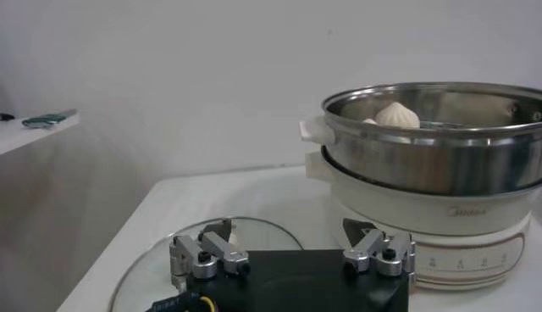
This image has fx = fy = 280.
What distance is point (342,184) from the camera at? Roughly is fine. 370 mm
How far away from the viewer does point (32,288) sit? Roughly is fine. 909 mm
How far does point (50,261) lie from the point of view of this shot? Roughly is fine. 868 mm
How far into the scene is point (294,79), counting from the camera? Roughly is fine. 673 mm
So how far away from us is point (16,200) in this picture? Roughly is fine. 785 mm
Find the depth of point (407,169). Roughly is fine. 298 mm
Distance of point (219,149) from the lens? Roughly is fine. 741 mm
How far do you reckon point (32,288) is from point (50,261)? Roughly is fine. 142 mm
